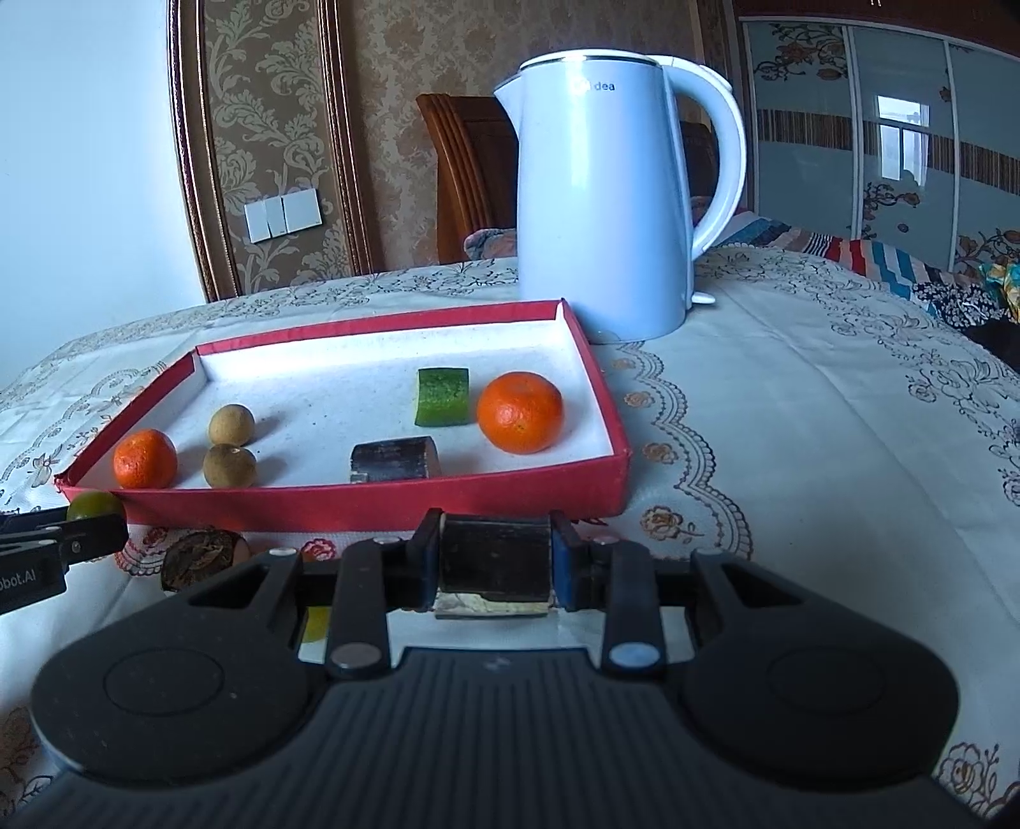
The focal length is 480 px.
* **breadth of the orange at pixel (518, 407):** 4.2 cm.
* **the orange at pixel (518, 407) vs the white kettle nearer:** The orange.
